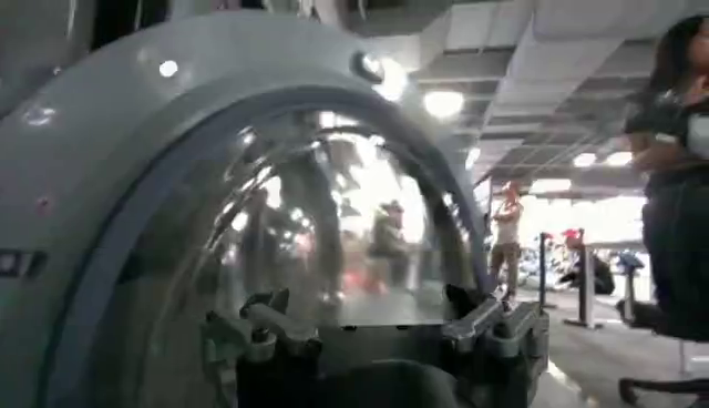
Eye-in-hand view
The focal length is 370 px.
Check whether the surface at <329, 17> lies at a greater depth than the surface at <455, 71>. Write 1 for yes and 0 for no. 0
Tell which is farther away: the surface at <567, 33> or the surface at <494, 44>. the surface at <494, 44>
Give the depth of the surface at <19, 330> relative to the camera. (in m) 0.15 metres
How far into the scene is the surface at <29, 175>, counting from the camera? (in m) 0.15 metres
